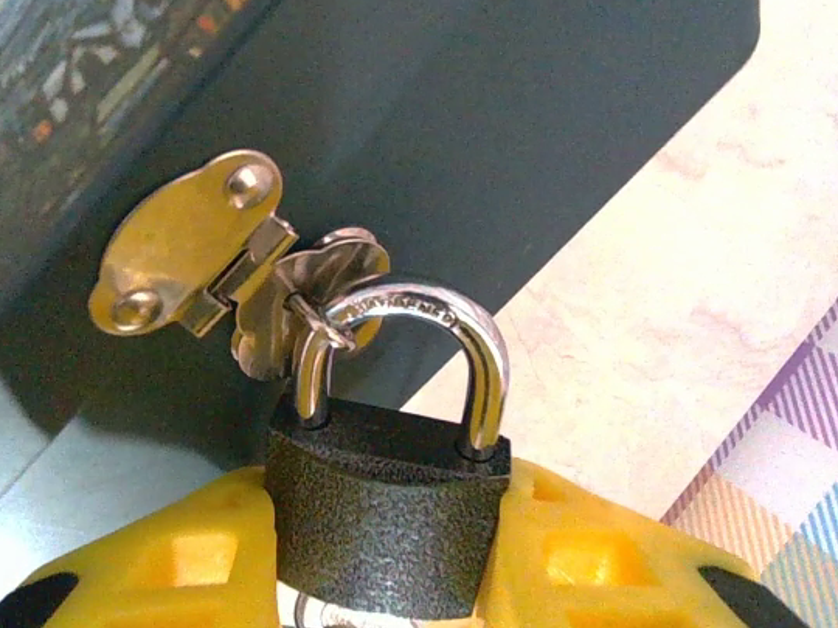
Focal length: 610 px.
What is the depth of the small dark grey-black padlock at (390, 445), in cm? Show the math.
Physical size ≈ 4.0 cm
Edge pixels: (365, 610), (416, 284)
Size in the image = √((416 − 365)² + (610 − 284)²) = 330 px
Distance from the camera = focal length × physical size ÷ size in the image = 610 × 4.0 ÷ 330 = 7.4 cm
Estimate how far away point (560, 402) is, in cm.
43.2
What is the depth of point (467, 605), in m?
0.076
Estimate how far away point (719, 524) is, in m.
0.639
